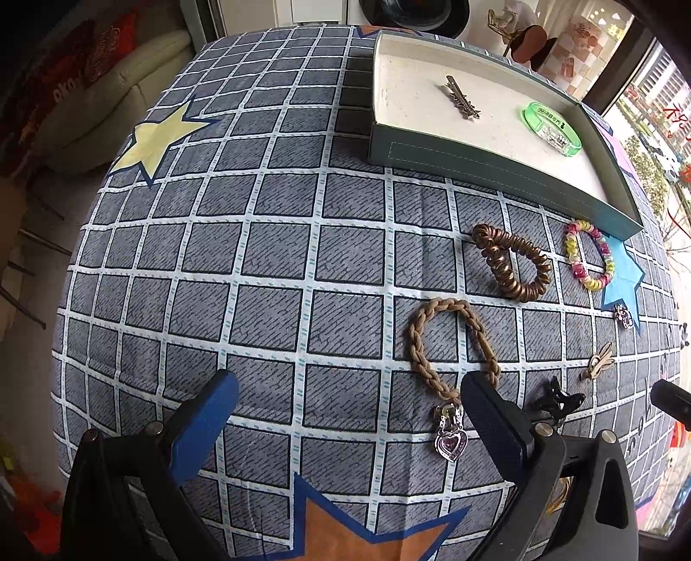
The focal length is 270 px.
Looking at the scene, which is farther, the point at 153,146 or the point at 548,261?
the point at 153,146

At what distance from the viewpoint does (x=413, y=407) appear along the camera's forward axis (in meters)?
0.12

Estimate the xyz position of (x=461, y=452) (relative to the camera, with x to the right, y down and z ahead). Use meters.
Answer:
(0.062, 0.086, 0.118)

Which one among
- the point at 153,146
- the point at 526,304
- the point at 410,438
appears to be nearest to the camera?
the point at 410,438

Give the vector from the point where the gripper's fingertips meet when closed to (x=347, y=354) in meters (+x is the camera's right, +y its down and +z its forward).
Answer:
(0.000, -0.005, 0.000)

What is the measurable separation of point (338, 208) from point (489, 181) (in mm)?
107

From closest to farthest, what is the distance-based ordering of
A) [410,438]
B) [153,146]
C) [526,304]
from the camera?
[410,438] → [526,304] → [153,146]

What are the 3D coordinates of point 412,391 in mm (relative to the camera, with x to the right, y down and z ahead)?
(32, 49, 127)

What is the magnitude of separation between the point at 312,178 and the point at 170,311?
121mm

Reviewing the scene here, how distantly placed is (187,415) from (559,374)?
0.666 feet

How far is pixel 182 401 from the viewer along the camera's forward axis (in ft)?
0.40

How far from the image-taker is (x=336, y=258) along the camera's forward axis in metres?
0.14

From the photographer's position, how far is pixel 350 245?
0.15 metres

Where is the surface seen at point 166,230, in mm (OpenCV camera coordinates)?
(-123, -44, 147)

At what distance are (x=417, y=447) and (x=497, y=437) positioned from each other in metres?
0.06

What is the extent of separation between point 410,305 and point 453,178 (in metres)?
0.10

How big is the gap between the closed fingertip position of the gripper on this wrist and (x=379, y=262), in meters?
0.06

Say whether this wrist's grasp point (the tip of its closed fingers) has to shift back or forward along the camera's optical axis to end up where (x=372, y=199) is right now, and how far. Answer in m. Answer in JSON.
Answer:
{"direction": "forward", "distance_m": 0.024}

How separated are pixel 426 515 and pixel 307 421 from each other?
90 mm

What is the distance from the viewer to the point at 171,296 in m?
0.14

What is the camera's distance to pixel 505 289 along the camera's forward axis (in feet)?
0.44

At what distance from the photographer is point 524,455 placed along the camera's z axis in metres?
0.06

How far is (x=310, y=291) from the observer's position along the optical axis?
0.14 m

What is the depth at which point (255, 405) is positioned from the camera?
12.2cm

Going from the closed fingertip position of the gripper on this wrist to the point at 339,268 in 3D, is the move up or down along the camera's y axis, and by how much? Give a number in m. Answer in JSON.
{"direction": "up", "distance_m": 0.049}

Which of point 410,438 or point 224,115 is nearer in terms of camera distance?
point 410,438

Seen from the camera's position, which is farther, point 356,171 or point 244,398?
point 356,171
